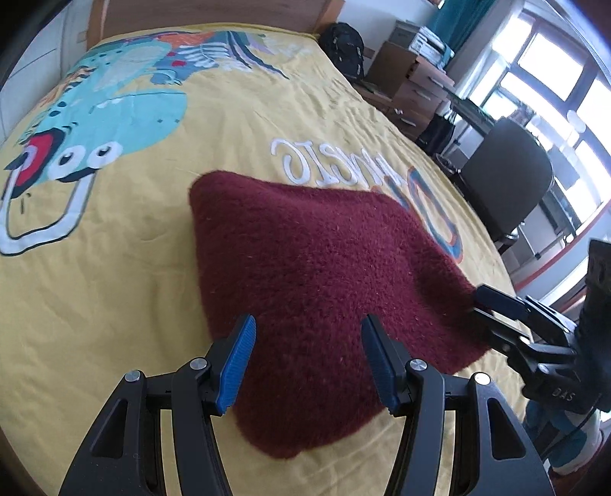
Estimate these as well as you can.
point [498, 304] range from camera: 6.2 inches.
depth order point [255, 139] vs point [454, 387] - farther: Point [255, 139].
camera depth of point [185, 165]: 10.6 inches.
